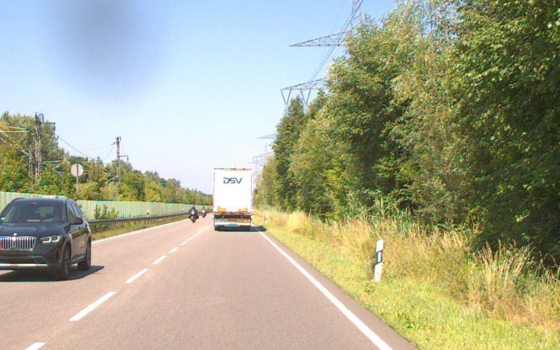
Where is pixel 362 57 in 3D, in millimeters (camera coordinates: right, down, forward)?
(3301, -4485, 35415)

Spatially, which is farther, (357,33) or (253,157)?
(253,157)

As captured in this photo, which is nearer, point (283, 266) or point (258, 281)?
point (258, 281)

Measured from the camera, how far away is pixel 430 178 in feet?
94.8

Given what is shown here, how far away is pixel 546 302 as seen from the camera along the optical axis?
12.4 meters

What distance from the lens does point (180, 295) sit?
15171 millimetres

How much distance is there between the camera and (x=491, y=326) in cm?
1101

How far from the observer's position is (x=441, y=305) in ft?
43.3

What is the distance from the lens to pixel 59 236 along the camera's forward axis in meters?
18.9

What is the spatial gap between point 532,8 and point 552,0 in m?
2.07

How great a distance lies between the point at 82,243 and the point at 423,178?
13.9 meters

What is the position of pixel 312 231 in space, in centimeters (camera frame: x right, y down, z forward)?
(162, 269, 4426)

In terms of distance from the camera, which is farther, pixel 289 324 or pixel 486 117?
pixel 486 117

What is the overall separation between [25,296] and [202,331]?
533 centimetres

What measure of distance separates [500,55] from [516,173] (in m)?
3.57

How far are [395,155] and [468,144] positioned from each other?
35.1 ft

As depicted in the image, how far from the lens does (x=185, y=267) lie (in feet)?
72.4

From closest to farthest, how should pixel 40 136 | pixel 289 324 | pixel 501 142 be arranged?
pixel 289 324 → pixel 501 142 → pixel 40 136

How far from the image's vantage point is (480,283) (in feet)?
47.2

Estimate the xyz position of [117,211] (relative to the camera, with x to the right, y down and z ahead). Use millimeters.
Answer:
(-11758, 2527, 63464)

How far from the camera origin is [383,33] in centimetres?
3490

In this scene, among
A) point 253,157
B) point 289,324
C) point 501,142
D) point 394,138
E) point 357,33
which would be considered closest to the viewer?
point 289,324

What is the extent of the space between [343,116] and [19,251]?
63.2 ft
